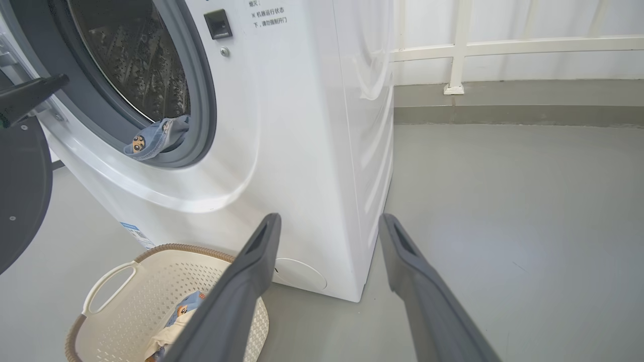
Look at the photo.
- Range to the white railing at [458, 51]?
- ~818mm
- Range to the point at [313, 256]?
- ~368mm
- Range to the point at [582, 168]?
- ~599mm
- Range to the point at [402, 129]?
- ~914mm
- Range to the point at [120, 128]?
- ~392mm
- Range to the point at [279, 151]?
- ~253mm
